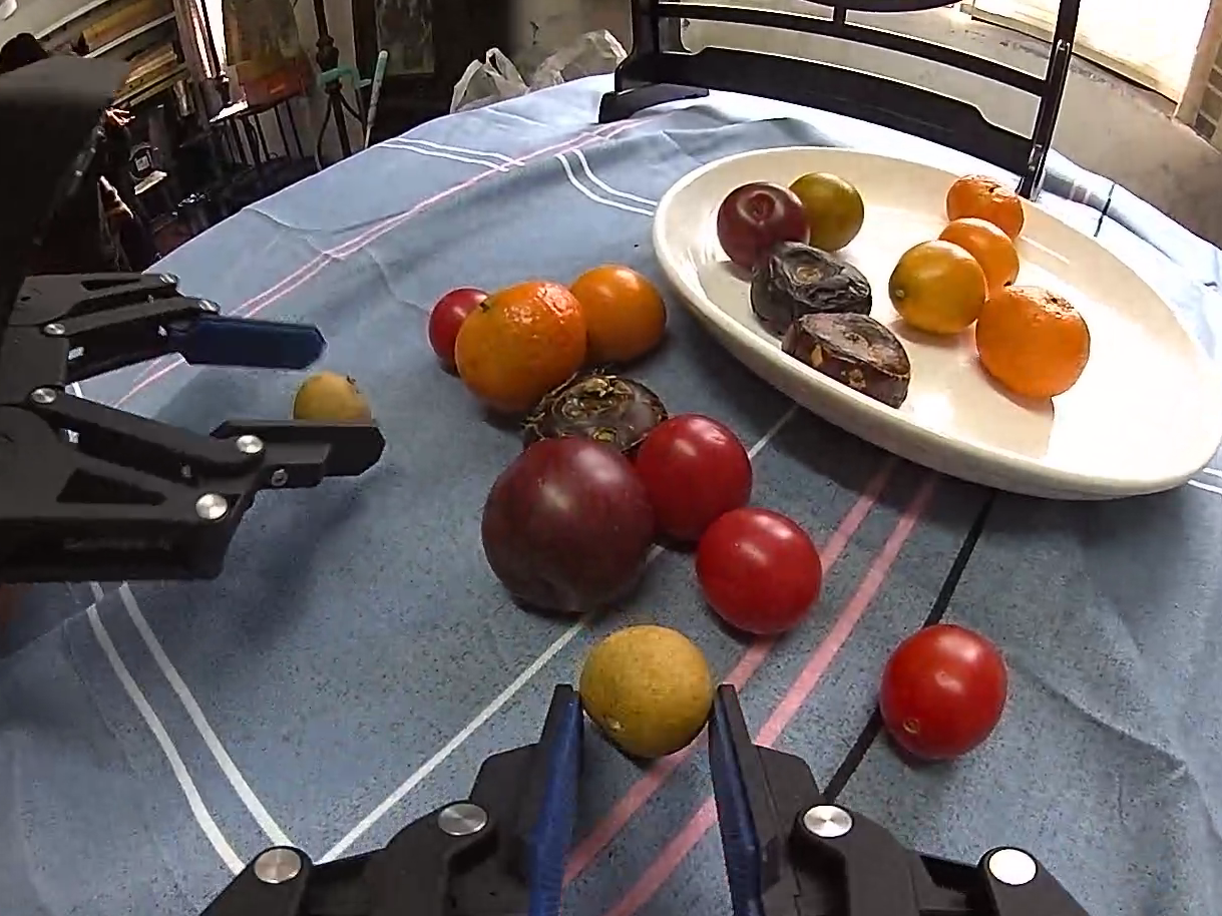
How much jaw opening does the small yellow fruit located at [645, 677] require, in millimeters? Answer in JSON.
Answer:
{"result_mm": 25}
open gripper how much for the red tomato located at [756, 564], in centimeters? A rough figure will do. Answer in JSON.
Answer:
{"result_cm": 3}
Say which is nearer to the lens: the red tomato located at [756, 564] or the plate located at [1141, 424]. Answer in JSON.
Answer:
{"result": "red tomato"}
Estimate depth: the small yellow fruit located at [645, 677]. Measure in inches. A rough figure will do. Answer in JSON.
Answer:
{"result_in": 4}
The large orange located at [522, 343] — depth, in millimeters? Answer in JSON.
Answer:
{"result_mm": 170}
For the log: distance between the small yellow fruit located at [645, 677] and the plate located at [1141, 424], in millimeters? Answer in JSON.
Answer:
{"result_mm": 221}
